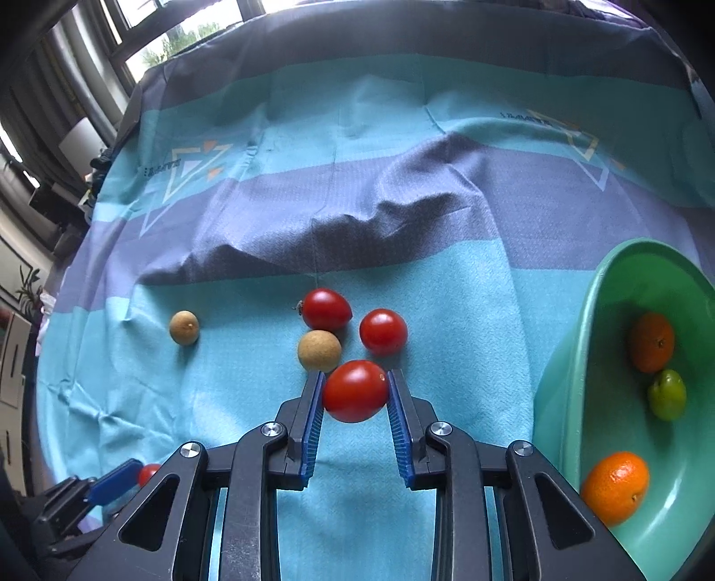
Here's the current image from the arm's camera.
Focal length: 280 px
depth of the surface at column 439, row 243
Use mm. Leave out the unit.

171

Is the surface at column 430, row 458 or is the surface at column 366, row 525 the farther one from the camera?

surface at column 366, row 525

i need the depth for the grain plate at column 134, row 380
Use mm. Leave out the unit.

grain plate not visible

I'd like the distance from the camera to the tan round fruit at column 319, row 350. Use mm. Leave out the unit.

154

